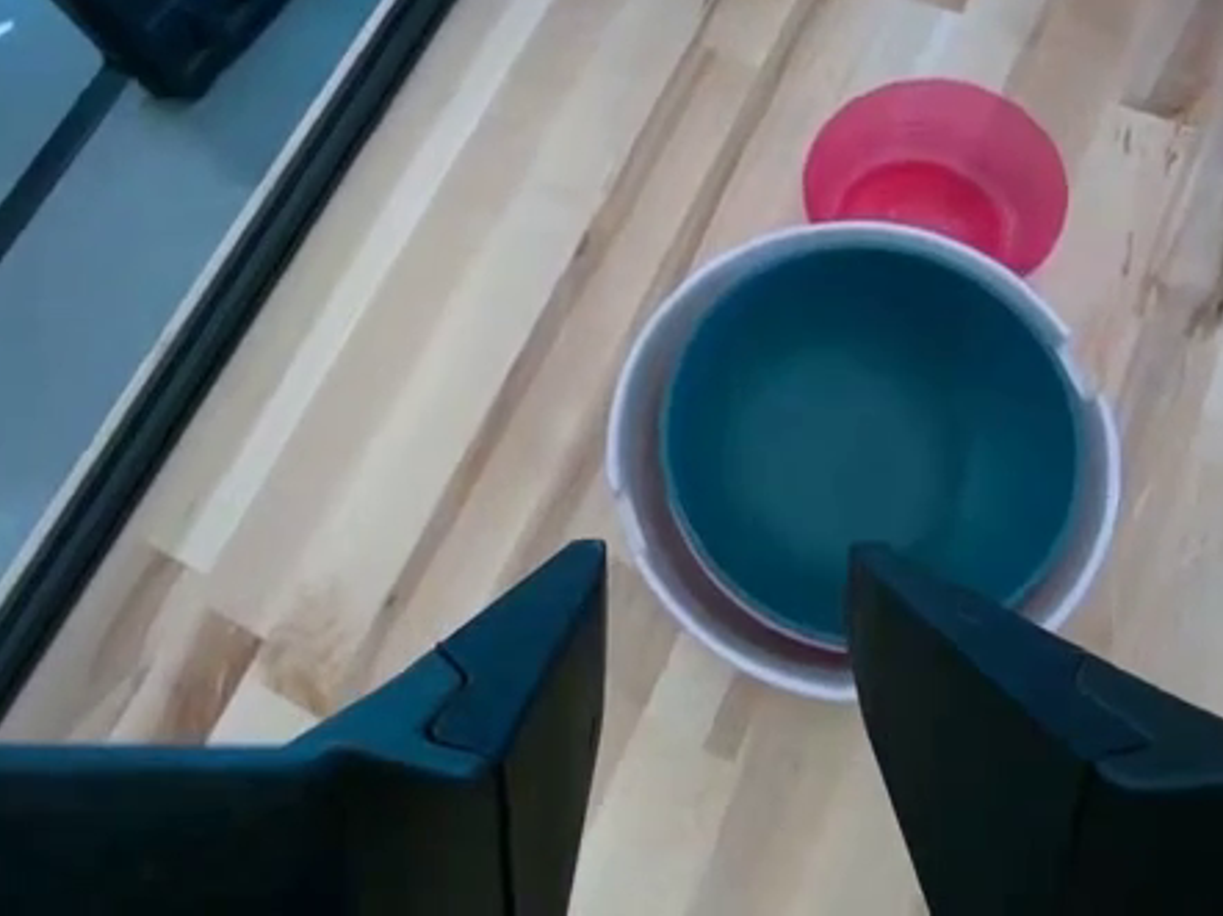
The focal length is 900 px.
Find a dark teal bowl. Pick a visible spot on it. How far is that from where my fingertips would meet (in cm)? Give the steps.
Where the fingertips would meet: at (716, 585), depth ~ 11.0 cm
Dark teal bowl: at (872, 455), depth ~ 36.7 cm
Forward = object depth - fingertip depth = 36.7 - 11.0 = 25.7 cm
Right of the fingertips ~ 8.8 cm
Down from the fingertips ~ -0.8 cm
Total distance = sqrt(forward**2 + right**2 + down**2) = sqrt(25.7**2 + 8.8**2 + (-0.8)**2) = 27.2 cm
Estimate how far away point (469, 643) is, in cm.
7.8
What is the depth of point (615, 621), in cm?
40.8
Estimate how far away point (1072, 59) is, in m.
0.471
